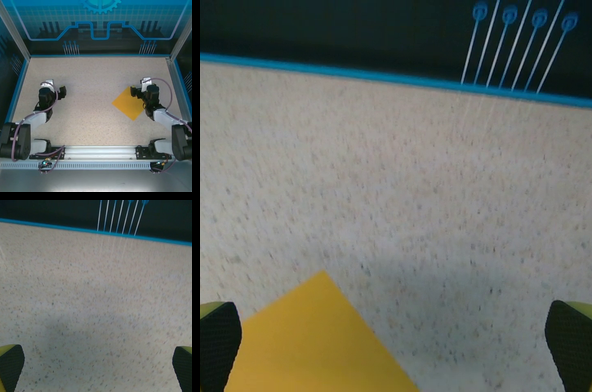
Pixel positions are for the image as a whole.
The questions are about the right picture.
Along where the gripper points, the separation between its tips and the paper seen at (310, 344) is 7.6 cm.
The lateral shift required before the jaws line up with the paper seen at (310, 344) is 5.3 cm to the left.
